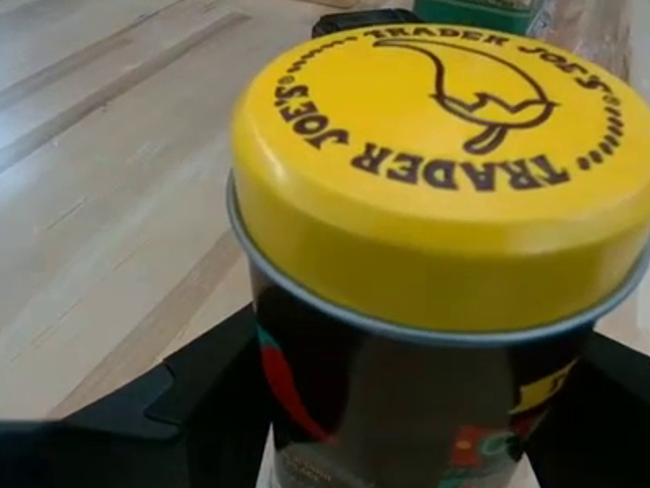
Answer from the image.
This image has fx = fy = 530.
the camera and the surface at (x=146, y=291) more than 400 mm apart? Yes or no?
No.
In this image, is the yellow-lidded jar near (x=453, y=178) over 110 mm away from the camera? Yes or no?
No.
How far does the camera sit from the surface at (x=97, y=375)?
156 mm.
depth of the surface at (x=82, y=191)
221 mm.
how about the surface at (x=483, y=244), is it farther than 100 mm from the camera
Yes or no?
No.
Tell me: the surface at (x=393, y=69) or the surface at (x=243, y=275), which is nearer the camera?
The surface at (x=393, y=69).
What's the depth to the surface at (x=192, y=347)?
82 mm.
